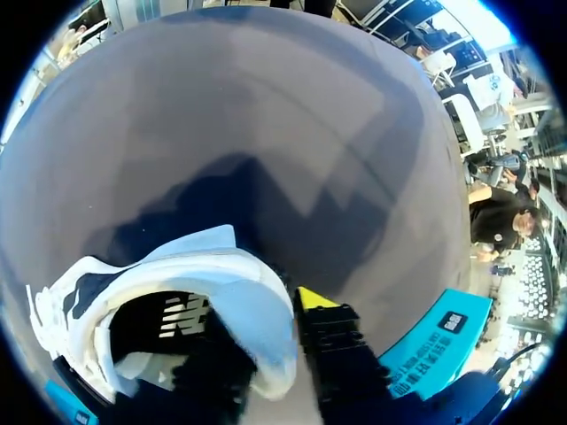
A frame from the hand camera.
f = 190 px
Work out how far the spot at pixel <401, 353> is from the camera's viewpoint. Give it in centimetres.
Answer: 20.1 cm.
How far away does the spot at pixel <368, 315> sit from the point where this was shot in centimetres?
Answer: 20.5 cm.
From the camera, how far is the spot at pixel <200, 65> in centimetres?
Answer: 14.3 cm.
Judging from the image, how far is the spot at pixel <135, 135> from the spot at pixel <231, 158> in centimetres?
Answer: 10.4 cm.
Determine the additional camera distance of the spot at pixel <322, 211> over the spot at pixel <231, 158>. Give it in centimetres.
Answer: 2.7 cm.
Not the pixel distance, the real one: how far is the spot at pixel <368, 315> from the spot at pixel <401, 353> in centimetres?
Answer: 13.0 cm.
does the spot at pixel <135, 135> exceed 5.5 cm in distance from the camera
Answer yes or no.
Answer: Yes.
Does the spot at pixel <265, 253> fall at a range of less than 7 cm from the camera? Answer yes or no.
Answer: No.
